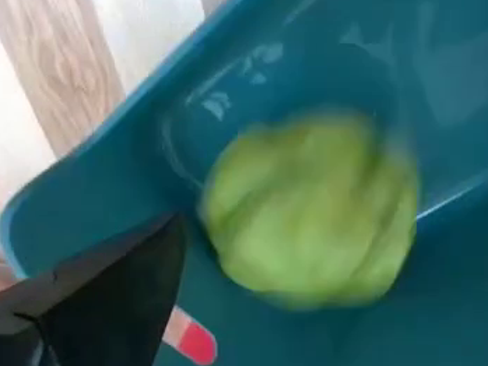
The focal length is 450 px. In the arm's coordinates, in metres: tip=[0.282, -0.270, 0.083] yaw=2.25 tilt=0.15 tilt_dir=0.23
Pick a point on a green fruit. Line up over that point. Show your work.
Green fruit: at (312, 203)
Where the gripper would land: (350, 162)
Gap right in the image ≈ -0.011 m
Gap up in the image ≈ -0.009 m
Image right, in the arm's axes = (cos(yaw), sin(yaw)) = (cos(2.25), sin(2.25)) = (-0.628, 0.778)
Image up, in the arm's axes = (-sin(yaw), cos(yaw)) = (-0.778, -0.628)
Move = gap right · image right + gap up · image up = -0.011 · (-0.628, 0.778) + (-0.009) · (-0.778, -0.628) = (0.014, -0.003) m
Goal = tip + move = (0.282, -0.270) + (0.014, -0.003) = (0.296, -0.273) m
Length of the move = √(0.014² + (-0.003)²) = 0.014 m
Lined up before the move (within 0.02 m)? 0.014 < 0.02, so yes
